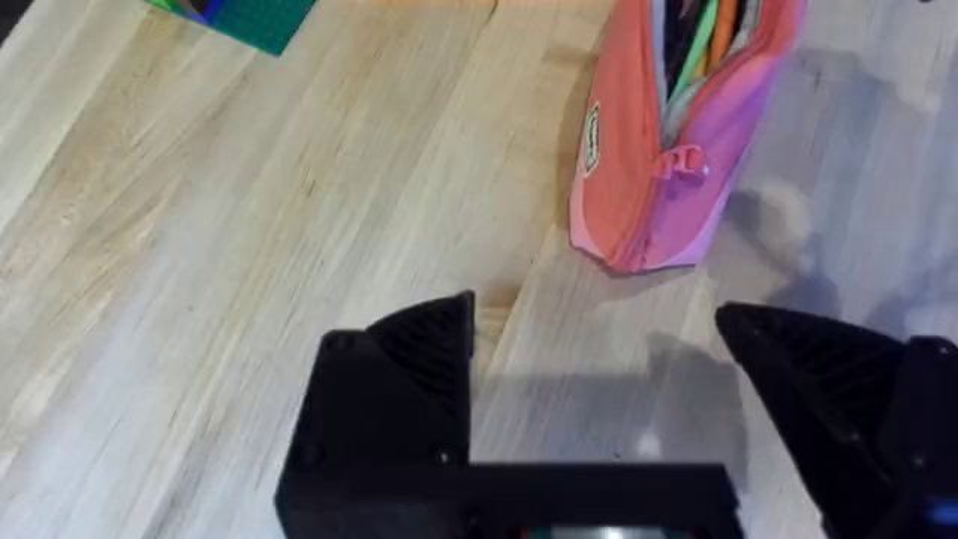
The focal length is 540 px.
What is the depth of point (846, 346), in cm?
16.7
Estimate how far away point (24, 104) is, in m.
0.373
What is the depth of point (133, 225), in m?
0.344
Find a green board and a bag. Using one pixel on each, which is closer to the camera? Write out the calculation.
Green board: at (261, 23), depth ~ 37.5 cm
Bag: at (660, 151), depth ~ 24.6 cm
Comparison: 24.6 < 37.5
Closer: bag
